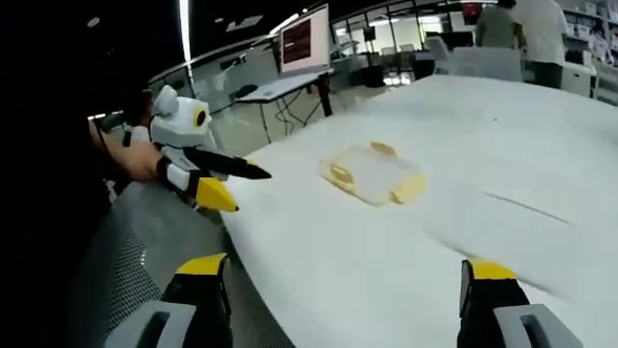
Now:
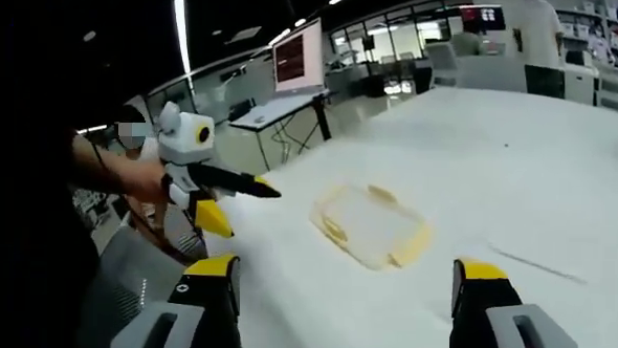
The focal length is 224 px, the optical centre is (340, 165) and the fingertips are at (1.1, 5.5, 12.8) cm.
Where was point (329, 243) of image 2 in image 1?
[335, 189]
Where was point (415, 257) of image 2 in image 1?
[414, 196]
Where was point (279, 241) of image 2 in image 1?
[287, 199]
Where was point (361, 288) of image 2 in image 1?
[367, 220]
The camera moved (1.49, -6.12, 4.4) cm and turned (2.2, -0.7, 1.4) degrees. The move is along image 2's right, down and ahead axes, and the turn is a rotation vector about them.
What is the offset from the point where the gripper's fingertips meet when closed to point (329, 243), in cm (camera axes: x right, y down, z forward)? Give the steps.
Same point in image 1: (335, 189)
Lens distortion: too large to triangulate
Depth by eye: about 30.9 cm
Right of the camera: about -1.5 cm
Down from the camera: about 11.4 cm
From the fingertips = (right, down, depth) - fingertips = (-1.5, 11.4, 30.9) - (1.1, 5.5, 12.8) = (-2.6, 5.9, 18.1) cm
Is that point where the fingertips would close? no
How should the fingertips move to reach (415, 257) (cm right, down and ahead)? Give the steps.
Same point in image 1: (414, 196)
Lens distortion: too large to triangulate
Depth by eye: about 24.6 cm
Right of the camera: about 9.2 cm
Down from the camera: about 11.3 cm
From the fingertips = (right, down, depth) - fingertips = (9.2, 11.3, 24.6) - (1.1, 5.5, 12.8) = (8.1, 5.8, 11.8) cm
Is that point where the fingertips would close? no
